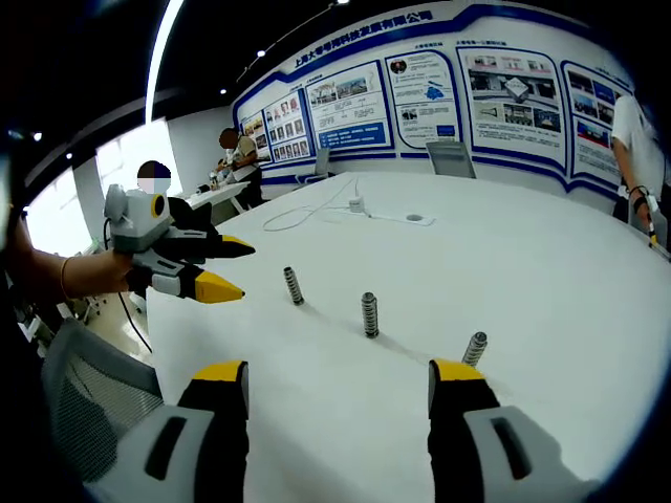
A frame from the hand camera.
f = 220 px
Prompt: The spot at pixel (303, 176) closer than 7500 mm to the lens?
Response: Yes.

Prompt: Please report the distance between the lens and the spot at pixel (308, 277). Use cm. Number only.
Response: 36.7

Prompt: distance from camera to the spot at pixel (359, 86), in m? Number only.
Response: 1.910

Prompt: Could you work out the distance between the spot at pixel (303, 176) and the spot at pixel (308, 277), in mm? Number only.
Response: 2993

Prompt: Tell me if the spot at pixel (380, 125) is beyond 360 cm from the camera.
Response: No.

